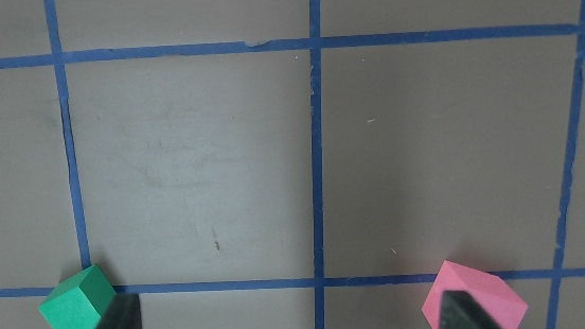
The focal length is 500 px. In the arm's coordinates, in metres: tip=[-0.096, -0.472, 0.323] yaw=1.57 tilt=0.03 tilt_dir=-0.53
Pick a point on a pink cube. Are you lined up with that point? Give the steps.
Pink cube: pixel (486, 288)
Going straight down, the gripper lands at: (278, 143)
Error right in the picture ≈ 0.190 m
Error up in the picture ≈ -0.131 m
Picture right, in the arm's axes = (cos(yaw), sin(yaw)) = (cos(1.57), sin(1.57)) = (0.001, 1.000)
Picture up, in the arm's axes = (-sin(yaw), cos(yaw)) = (-1.000, 0.001)
Move = error right × picture right + error up × picture up = 0.190 × (0.001, 1.000) + (-0.131) × (-1.000, 0.001) = (0.131, 0.190) m
Goal = tip + move = (-0.096, -0.472) + (0.131, 0.190) = (0.035, -0.282) m
Length of the move = √(0.131² + 0.190²) = 0.231 m
Lined up (within 0.02 m)? 0.231 ≥ 0.02, so no
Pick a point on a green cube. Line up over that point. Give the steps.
Green cube: pixel (74, 306)
Going straight down, the gripper lands at: (278, 143)
Error right in the picture ≈ -0.192 m
Error up in the picture ≈ -0.143 m
Picture right, in the arm's axes = (cos(yaw), sin(yaw)) = (cos(1.57), sin(1.57)) = (0.001, 1.000)
Picture up, in the arm's axes = (-sin(yaw), cos(yaw)) = (-1.000, 0.001)
Move = error right × picture right + error up × picture up = -0.192 × (0.001, 1.000) + (-0.143) × (-1.000, 0.001) = (0.143, -0.192) m
Goal = tip + move = (-0.096, -0.472) + (0.143, -0.192) = (0.047, -0.664) m
Length of the move = √(0.143² + (-0.192)²) = 0.239 m
Lined up already (within 0.02 m)? 0.239 ≥ 0.02, so no
